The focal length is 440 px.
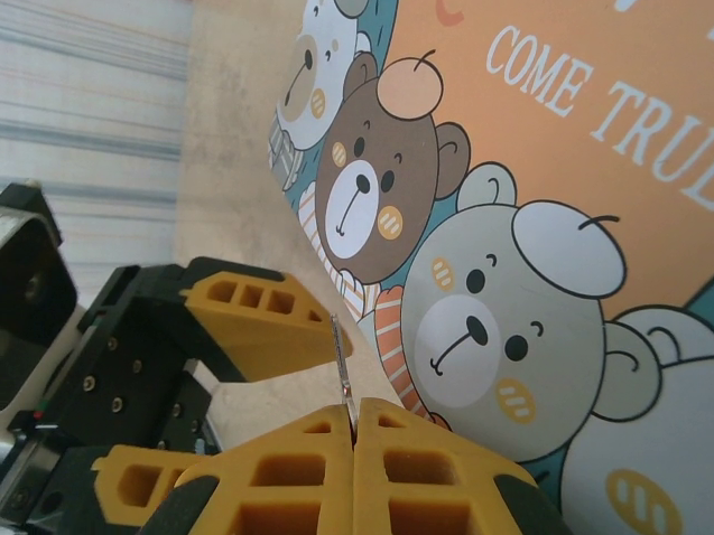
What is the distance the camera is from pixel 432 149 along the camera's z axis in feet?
0.291

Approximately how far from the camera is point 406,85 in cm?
9.5

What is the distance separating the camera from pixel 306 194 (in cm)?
13.4

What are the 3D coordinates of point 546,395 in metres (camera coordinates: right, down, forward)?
(0.029, 0.020, 0.068)

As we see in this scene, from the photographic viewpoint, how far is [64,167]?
1.957 feet

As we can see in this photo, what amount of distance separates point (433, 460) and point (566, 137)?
5.5 centimetres

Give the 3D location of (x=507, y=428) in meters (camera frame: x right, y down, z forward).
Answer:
(0.025, 0.027, 0.074)

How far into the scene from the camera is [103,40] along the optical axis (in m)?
0.572

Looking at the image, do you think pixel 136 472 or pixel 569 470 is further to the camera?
pixel 136 472

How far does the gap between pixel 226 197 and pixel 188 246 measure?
16.7 cm

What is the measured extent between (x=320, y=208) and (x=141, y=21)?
624mm

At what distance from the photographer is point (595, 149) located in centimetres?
6.1

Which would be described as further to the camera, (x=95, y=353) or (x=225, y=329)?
(x=225, y=329)

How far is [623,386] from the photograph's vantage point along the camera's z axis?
58mm

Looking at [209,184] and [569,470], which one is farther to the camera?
[209,184]

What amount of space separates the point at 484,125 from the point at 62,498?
0.471 ft

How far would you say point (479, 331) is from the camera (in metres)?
0.079
